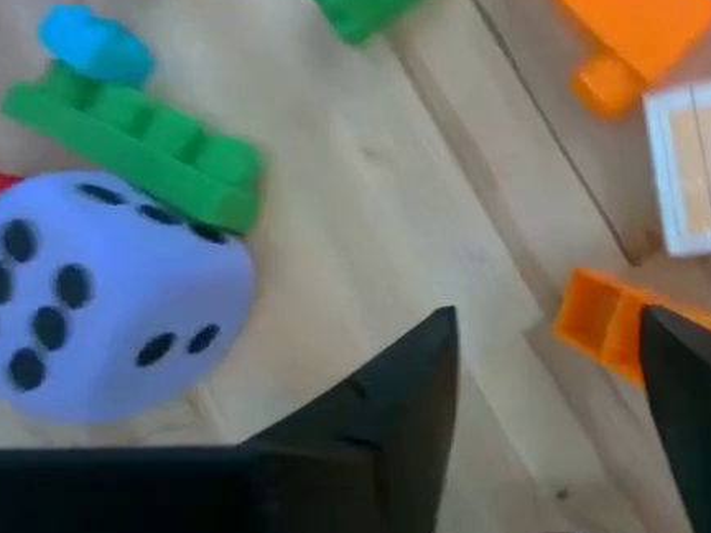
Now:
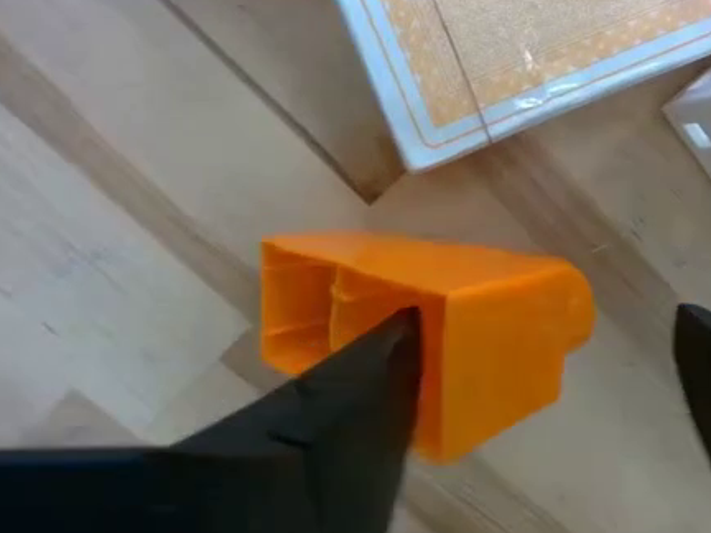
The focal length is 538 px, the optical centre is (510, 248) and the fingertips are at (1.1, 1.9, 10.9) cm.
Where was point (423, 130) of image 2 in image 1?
[681, 234]
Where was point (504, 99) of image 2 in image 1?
out of view
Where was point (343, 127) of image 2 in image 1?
[628, 219]
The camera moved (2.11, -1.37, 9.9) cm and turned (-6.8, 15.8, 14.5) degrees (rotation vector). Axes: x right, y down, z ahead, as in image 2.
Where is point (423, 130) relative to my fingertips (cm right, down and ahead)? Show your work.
Match in image 1: (681, 234)
Lens distortion: small
Corrected for the turn = (681, 234) rotated by (6.8, -15.8, -14.5) degrees = (513, 149)
Shift in x = 513 - 423 = 90 px
Pixels from centre = 513 - 510 = 3 px
Depth = (focal length * move right - pixels from centre * move ahead) / shift = (538 * 2.11 - 3 * 9.9) / 90 = (1135.18 - 29.7) / 90 = 1105.48 / 90 = 12.3 cm
Right of the camera = (x - centre x) * depth / focal length = (423 - 510) * 12.3 / 538 = -2.0 cm
Down from the camera = (y - centre y) * depth / focal length = (130 - 248) * 12.3 / 538 = -2.7 cm
Offset = (right, down, depth) - fingertips = (-2.0, -2.7, 12.3) - (1.1, 1.9, 10.9) = (-3.1, -4.6, 1.4) cm
Would the fingertips close on that exact spot? no
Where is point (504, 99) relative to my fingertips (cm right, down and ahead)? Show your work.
Match in image 1: out of view, so can't triangulate
Depth by eye ≈ 11.8 cm
Right of the camera = (x - centre x) * depth / focal length = (504 - 510) * 11.8 / 538 = -0.1 cm
Down from the camera = (y - centre y) * depth / focal length = (99 - 248) * 11.8 / 538 = -3.3 cm
Offset = (right, down, depth) - fingertips = (-0.1, -3.3, 11.8) - (1.1, 1.9, 10.9) = (-1.2, -5.2, 0.9) cm
Would the fingertips close on that exact spot? no
